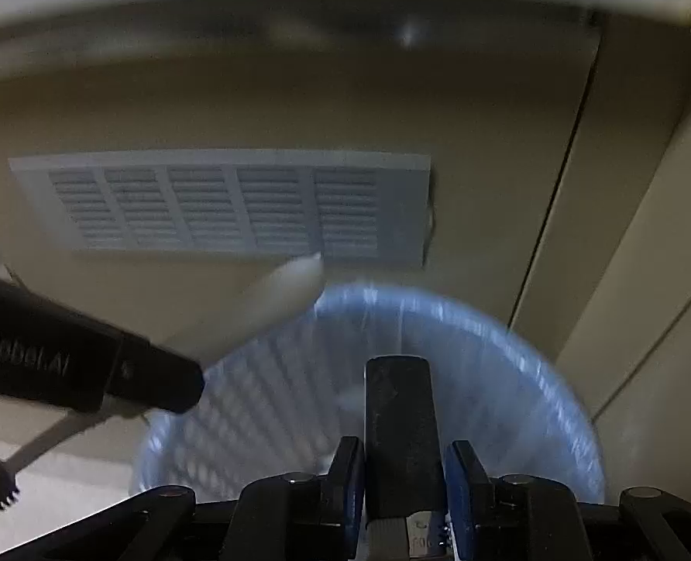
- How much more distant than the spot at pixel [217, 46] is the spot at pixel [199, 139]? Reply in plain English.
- The front-to-back separation from the spot at pixel [217, 46] back to the spot at pixel [199, 139] is 1.7 inches.
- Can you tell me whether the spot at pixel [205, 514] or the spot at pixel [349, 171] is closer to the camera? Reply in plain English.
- In the depth comparison of the spot at pixel [205, 514] and the spot at pixel [349, 171], the closer one is the spot at pixel [205, 514].
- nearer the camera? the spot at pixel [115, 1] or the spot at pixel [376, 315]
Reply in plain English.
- In the depth comparison of the spot at pixel [115, 1] and the spot at pixel [376, 315], the closer one is the spot at pixel [115, 1].
